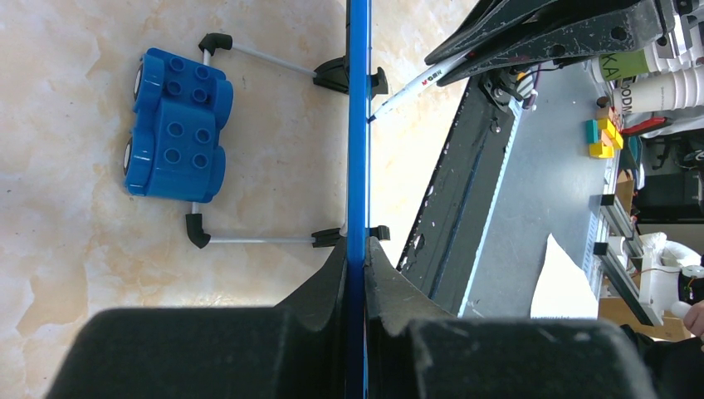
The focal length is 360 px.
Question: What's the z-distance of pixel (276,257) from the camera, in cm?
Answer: 29.4 centimetres.

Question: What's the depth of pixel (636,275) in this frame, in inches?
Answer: 35.8 inches.

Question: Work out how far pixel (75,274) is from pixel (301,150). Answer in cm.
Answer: 18.0 centimetres.

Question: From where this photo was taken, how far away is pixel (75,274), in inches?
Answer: 8.3 inches.

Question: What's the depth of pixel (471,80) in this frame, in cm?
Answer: 49.7 centimetres.

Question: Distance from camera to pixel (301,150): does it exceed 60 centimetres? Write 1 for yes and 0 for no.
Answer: 0

